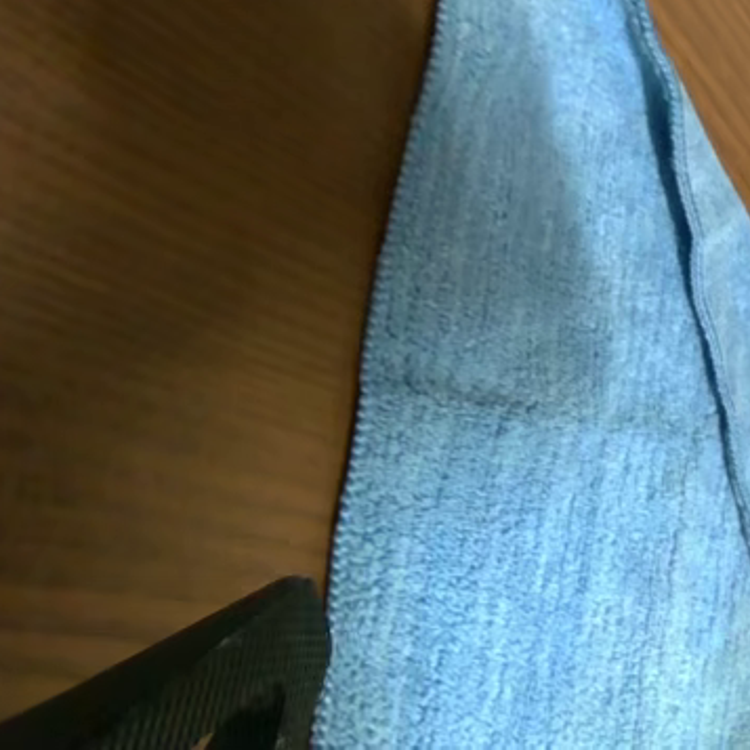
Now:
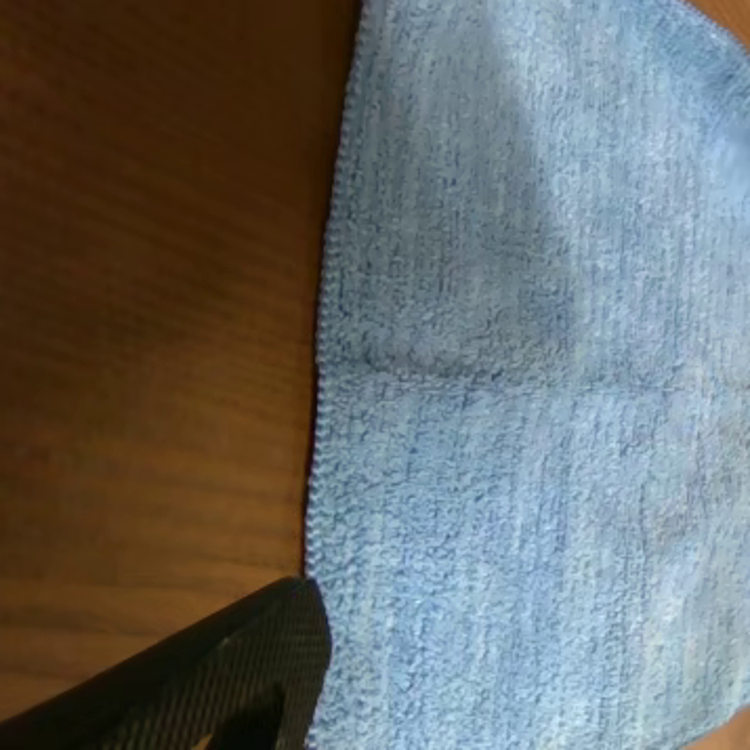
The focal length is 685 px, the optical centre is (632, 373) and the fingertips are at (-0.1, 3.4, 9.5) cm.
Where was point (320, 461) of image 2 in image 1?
[354, 478]
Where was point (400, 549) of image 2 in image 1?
[423, 576]
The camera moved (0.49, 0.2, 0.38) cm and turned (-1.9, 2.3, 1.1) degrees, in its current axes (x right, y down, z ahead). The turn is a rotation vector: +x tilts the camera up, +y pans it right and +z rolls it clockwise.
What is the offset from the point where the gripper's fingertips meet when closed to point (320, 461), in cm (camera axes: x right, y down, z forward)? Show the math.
Same point in image 1: (354, 478)
Lens distortion: small
Corrected for the turn = (354, 478) rotated by (1.9, -2.3, -1.1) degrees = (325, 462)
Shift in x = 325 - 320 = 5 px, too small to triangulate
Estimated depth ~ 16.8 cm
Right of the camera = (x - centre x) * depth / focal length = (320 - 632) * 16.8 / 685 = -7.7 cm
Down from the camera = (y - centre y) * depth / focal length = (461 - 373) * 16.8 / 685 = 2.2 cm
From the fingertips = (right, down, depth) - fingertips = (-7.7, 2.2, 16.8) - (-0.1, 3.4, 9.5) = (-7.6, -1.2, 7.3) cm
If I closed now, would that point be between the fingertips? no
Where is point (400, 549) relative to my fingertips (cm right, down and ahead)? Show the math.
Same point in image 1: (423, 576)
Lens distortion: small
Corrected for the turn = (423, 576) rotated by (1.9, -2.3, -1.1) degrees = (398, 558)
Shift in y = 558 - 549 = 9 px, too small to triangulate
Estimated depth ~ 18.7 cm
Right of the camera = (x - centre x) * depth / focal length = (400 - 632) * 18.7 / 685 = -6.3 cm
Down from the camera = (y - centre y) * depth / focal length = (549 - 373) * 18.7 / 685 = 4.8 cm
From the fingertips = (right, down, depth) - fingertips = (-6.3, 4.8, 18.7) - (-0.1, 3.4, 9.5) = (-6.2, 1.4, 9.2) cm
If I closed now, would that point be between the fingertips? no
